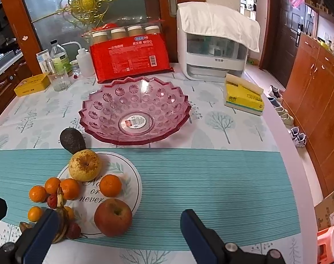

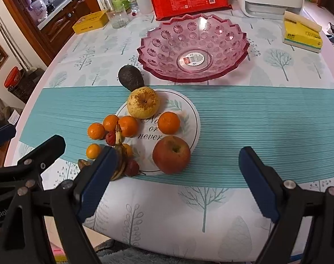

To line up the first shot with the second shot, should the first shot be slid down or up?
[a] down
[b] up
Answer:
b
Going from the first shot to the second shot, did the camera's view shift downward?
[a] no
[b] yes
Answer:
b
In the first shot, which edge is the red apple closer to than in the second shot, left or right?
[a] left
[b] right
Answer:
a
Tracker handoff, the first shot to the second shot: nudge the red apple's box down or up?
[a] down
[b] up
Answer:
b
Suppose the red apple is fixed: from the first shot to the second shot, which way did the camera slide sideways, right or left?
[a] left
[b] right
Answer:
a
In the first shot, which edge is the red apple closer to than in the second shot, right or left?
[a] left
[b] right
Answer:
a
